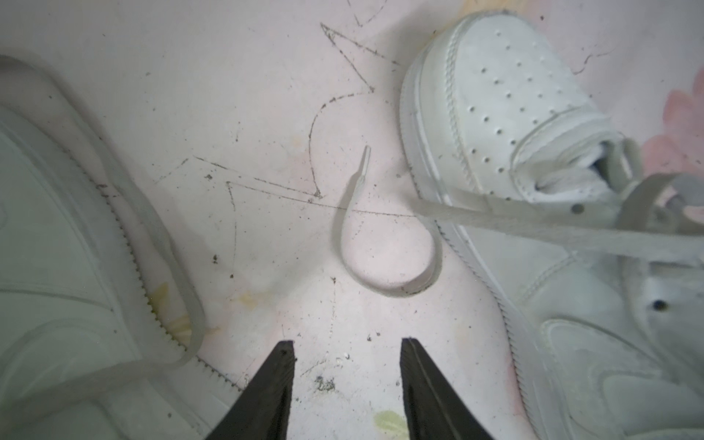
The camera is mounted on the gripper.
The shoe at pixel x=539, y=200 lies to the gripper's right.
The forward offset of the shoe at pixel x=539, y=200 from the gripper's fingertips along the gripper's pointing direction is 3 centimetres.
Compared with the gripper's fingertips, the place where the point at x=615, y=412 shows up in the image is lower.
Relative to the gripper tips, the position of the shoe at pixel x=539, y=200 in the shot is higher.
